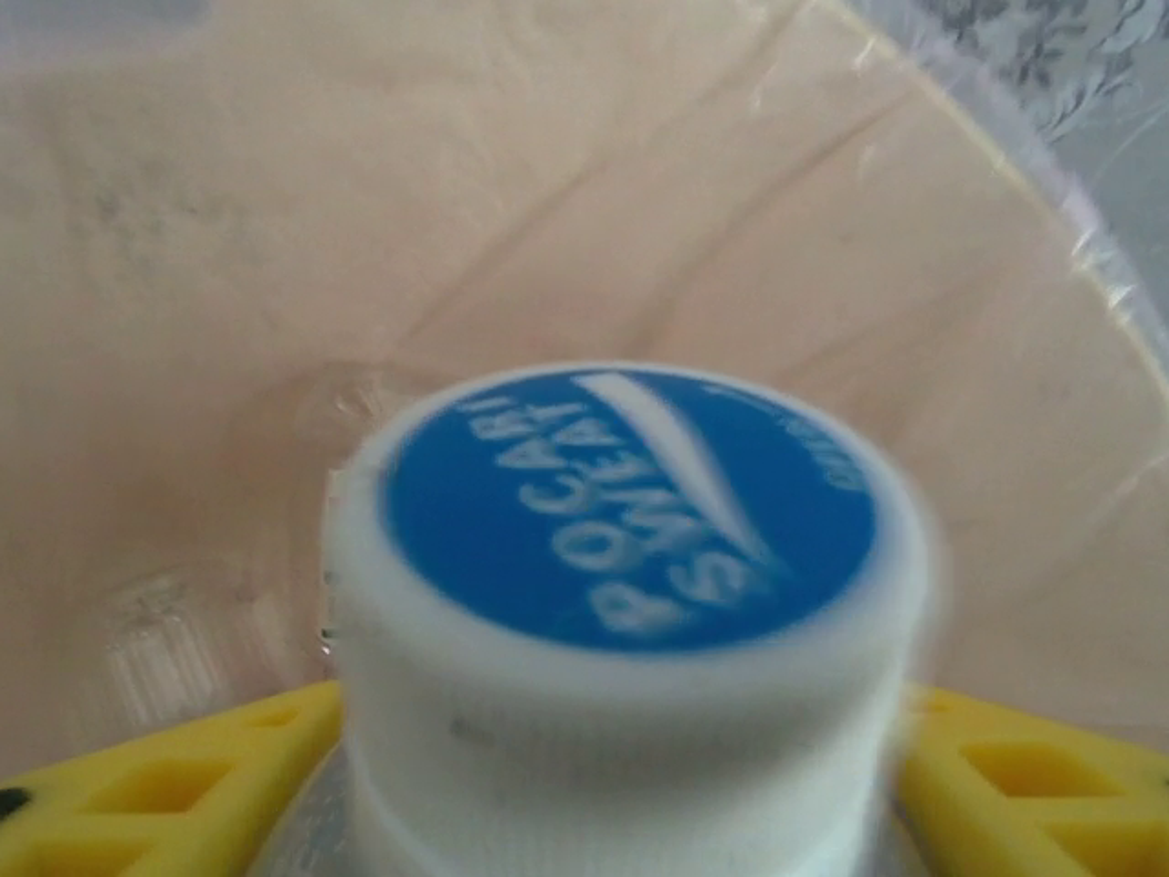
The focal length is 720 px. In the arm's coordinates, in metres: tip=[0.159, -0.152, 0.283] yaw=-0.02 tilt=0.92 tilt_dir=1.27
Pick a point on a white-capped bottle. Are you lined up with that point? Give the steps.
White-capped bottle: pixel (574, 656)
Spot straight below the gripper: (594, 709)
Gap right in the image ≈ -0.011 m
Gap up in the image ≈ 0.003 m
Image right, in the arm's axes = (cos(yaw), sin(yaw)) = (cos(-0.02), sin(-0.02)) = (1.000, -0.020)
Image up, in the arm's axes = (-sin(yaw), cos(yaw)) = (0.020, 1.000)
Move = gap right × image right + gap up × image up = -0.011 × (1.000, -0.020) + 0.003 × (0.020, 1.000) = (-0.011, 0.003) m
New position = tip + move = (0.159, -0.152) + (-0.011, 0.003) = (0.148, -0.149) m
Distance to move = √((-0.011)² + 0.003²) = 0.011 m
Lined up (within 0.02 m)? 0.011 < 0.02, so yes
